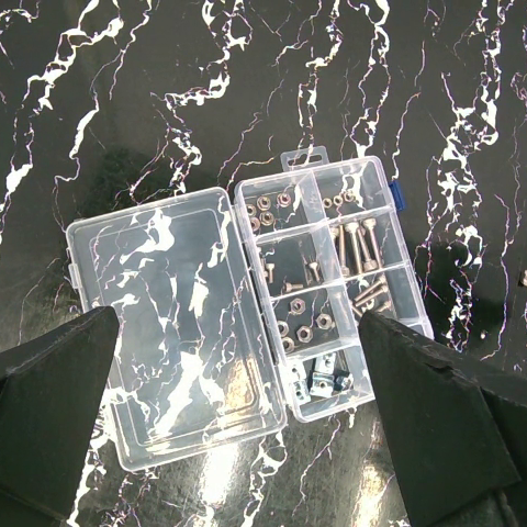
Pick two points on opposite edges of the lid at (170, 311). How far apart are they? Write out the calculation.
True span: about 21.1 cm
Endpoints: (143, 205), (207, 449)
Apparent span = sqrt((207 - 143)^2 + (449 - 205)^2) = 252 px
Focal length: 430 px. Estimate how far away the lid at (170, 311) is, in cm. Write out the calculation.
Distance from the camera = focal length * true span / apparent span = 430 * 21.1 / 252 = 36.0 cm
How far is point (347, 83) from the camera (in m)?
0.42
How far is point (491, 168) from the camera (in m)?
0.44
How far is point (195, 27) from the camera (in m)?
0.40
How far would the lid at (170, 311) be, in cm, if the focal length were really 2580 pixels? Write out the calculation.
Distance from the camera = focal length * true span / apparent span = 2580 * 21.1 / 252 = 216.0 cm
